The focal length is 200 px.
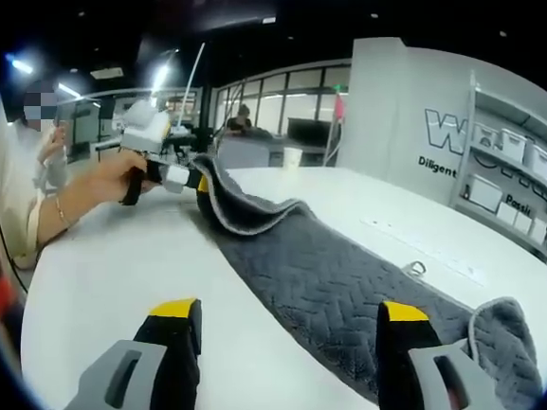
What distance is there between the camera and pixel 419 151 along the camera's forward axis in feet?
6.355

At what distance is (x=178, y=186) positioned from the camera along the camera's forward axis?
27.1cm

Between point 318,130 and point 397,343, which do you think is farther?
point 318,130

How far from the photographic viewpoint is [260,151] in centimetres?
218.2

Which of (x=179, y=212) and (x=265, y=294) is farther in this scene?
(x=179, y=212)

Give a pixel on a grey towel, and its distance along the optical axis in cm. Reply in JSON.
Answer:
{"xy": [319, 270], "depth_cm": 21.5}

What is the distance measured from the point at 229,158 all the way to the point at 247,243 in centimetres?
250.2

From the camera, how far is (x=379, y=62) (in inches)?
76.53

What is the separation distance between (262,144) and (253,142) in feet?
0.527

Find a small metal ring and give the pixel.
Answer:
(416, 268)

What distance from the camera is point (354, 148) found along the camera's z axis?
2522 millimetres

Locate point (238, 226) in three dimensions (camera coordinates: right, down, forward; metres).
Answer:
(-0.046, 0.029, 0.261)

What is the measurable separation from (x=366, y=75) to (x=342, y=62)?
0.948m

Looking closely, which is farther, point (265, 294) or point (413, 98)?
point (413, 98)

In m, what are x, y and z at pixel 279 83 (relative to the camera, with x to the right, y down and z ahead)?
(0.105, -2.934, 4.211)

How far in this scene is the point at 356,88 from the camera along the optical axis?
2.285m

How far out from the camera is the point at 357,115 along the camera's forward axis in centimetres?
237.5

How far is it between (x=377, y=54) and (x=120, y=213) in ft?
10.400

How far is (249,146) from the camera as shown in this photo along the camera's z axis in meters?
2.266
